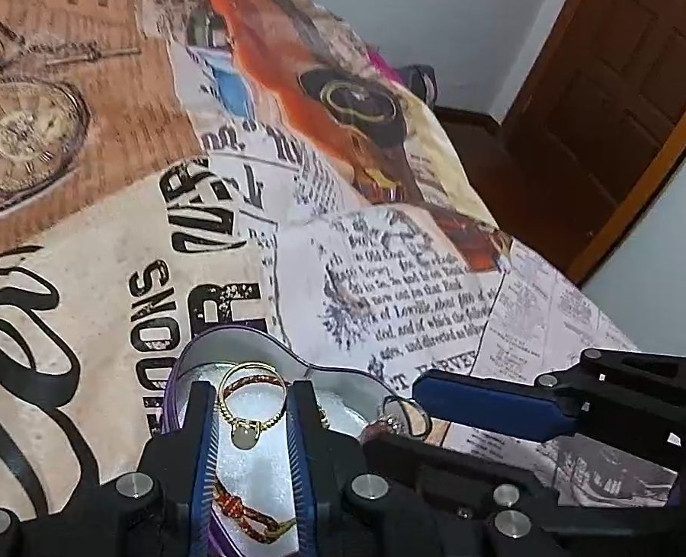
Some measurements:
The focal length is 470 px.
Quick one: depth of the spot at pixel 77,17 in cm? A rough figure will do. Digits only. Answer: 44
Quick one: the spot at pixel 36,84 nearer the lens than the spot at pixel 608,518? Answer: No.
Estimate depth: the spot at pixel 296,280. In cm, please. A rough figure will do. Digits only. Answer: 26
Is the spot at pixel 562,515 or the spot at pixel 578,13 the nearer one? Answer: spot at pixel 562,515
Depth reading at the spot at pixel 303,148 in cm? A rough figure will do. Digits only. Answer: 41
